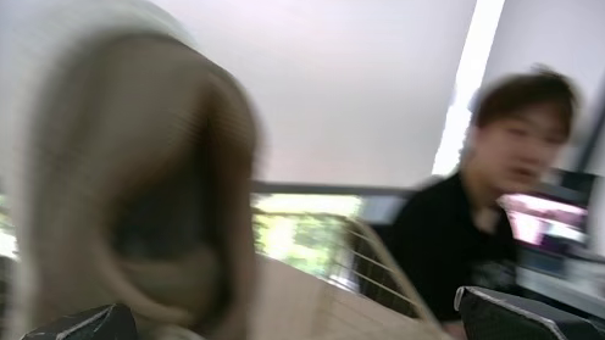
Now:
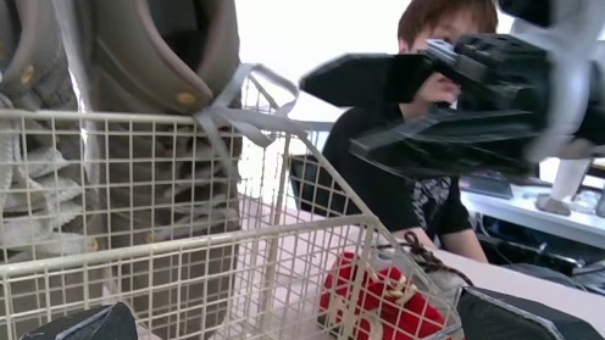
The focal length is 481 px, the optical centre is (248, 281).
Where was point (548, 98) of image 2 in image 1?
out of view
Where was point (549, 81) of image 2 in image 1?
out of view
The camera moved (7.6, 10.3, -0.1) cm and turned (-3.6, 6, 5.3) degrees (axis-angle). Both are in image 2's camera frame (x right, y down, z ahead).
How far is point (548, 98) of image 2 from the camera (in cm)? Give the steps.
Match in image 1: out of view, so can't triangulate
Estimated depth ≈ 21.2 cm
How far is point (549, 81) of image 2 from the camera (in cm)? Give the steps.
Match in image 1: out of view, so can't triangulate
Estimated depth ≈ 21.4 cm
